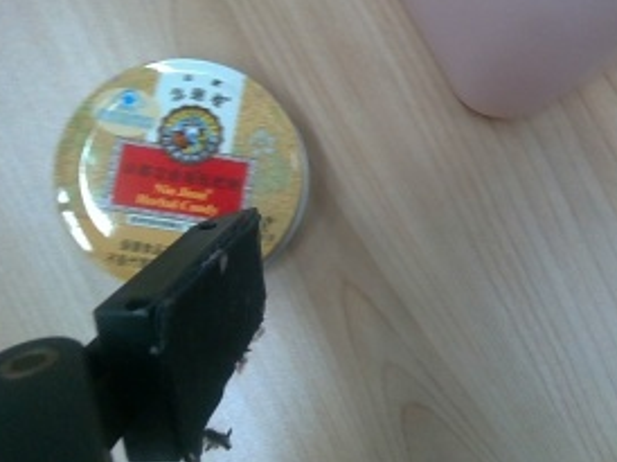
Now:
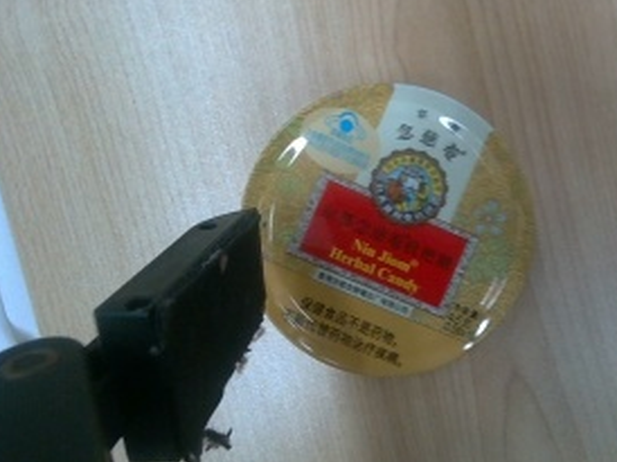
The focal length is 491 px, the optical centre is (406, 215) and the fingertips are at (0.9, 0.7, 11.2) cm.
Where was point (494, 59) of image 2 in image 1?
[260, 39]
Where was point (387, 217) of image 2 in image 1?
[178, 161]
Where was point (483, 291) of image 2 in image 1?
[270, 200]
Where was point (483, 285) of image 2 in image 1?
[269, 195]
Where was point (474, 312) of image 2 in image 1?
[267, 218]
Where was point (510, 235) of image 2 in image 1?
[282, 151]
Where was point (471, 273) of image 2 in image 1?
[258, 188]
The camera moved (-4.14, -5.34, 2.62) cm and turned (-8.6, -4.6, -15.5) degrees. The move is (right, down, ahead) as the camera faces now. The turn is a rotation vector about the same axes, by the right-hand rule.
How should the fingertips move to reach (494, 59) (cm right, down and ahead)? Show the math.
Match in image 1: (260, 39)
Lens distortion: small
Without the rotation = (260, 39) rotated by (8.6, 4.6, 15.5) degrees = (358, -75)
Shift in x = 358 - 494 = -136 px
Pixels from centre = 358 - 406 = -48 px
Depth = (focal length * move right - pixels from centre * move ahead) / shift = (491 * (-4.14) - (-48) * 2.62) / (-136) = (-2032.74 - (-125.76)) / (-136) = -1906.98 / (-136) = 14.0 cm
Right of the camera = (x - centre x) * depth / focal length = (494 - 406) * 14.0 / 491 = 2.5 cm
Down from the camera = (y - centre y) * depth / focal length = (59 - 215) * 14.0 / 491 = -4.4 cm
From the fingertips = (right, down, depth) - fingertips = (2.5, -4.4, 14.0) - (0.9, 0.7, 11.2) = (1.6, -5.1, 2.8) cm
Between the fingers? no
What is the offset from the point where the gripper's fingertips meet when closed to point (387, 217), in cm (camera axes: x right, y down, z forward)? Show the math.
Match in image 1: (178, 161)
Lens distortion: small
Without the rotation = (178, 161) rotated by (8.6, 4.6, 15.5) degrees = (249, 34)
Shift in y = 34 - 217 = -183 px
Pixels from centre = 34 - 215 = -181 px
Depth = (focal length * move down - pixels from centre * move ahead) / shift = (491 * (-5.34) - (-181) * 2.62) / (-183) = (-2621.94 - (-474.22)) / (-183) = -2147.72 / (-183) = 11.7 cm
Right of the camera = (x - centre x) * depth / focal length = (387 - 406) * 11.7 / 491 = -0.5 cm
Down from the camera = (y - centre y) * depth / focal length = (217 - 215) * 11.7 / 491 = 0.0 cm
From the fingertips = (right, down, depth) - fingertips = (-0.5, 0.0, 11.7) - (0.9, 0.7, 11.2) = (-1.4, -0.7, 0.5) cm
Between the fingers? maybe
